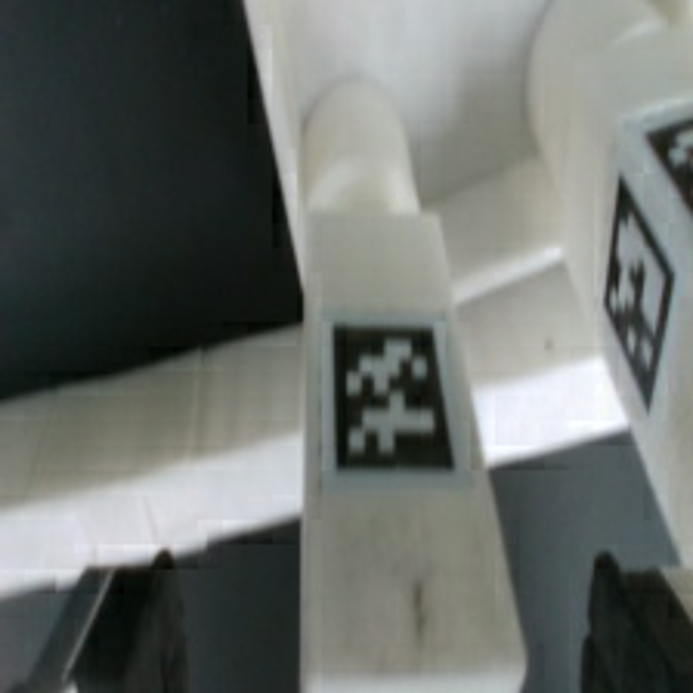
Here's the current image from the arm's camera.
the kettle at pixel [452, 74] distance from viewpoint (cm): can't see any kettle
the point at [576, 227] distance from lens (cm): 13
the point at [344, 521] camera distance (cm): 8
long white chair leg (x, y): [388, 372]
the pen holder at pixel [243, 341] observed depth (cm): can't see any pen holder
